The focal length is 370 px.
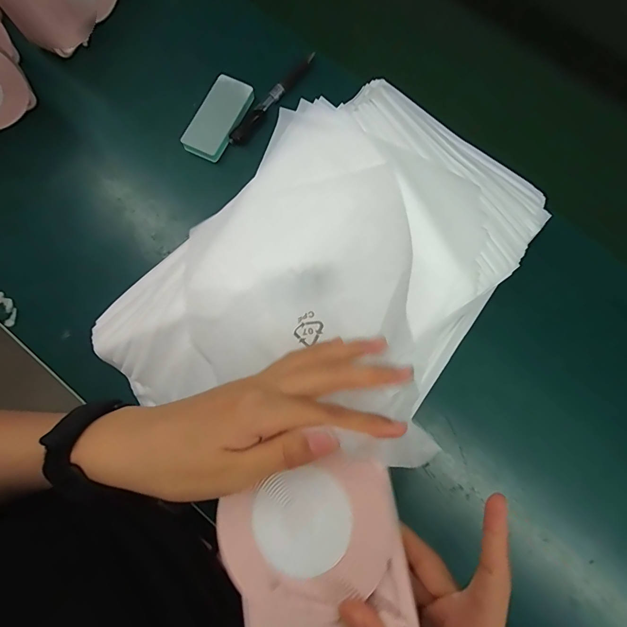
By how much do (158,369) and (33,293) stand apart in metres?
0.168

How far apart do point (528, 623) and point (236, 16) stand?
757 mm

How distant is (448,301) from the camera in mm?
317

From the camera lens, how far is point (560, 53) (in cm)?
52.4

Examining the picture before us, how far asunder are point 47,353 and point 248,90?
34.0 centimetres

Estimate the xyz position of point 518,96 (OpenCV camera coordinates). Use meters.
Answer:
(0.309, -0.326, 0.560)

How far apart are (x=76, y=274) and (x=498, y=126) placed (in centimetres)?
62.6

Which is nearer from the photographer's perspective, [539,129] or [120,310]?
[120,310]

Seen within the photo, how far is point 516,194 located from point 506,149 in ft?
0.996

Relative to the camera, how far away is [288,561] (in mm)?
210

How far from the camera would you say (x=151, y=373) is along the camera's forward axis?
1.111 ft

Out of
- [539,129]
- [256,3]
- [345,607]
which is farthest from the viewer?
[539,129]

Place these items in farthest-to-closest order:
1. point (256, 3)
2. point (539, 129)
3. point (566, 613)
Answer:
1. point (539, 129)
2. point (256, 3)
3. point (566, 613)

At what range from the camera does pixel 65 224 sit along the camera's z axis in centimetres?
40.5

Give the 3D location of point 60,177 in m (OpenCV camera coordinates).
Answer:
(-0.283, -0.152, 0.416)

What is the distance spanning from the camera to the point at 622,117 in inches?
20.96

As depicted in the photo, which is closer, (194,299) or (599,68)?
(194,299)

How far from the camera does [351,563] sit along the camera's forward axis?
0.679 feet

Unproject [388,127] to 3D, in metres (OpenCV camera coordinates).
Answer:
(0.068, -0.169, 0.339)

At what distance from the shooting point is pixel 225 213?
352 millimetres

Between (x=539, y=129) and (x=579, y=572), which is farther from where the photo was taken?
(x=539, y=129)

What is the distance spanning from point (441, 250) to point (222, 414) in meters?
0.231

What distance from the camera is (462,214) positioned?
33.4 cm
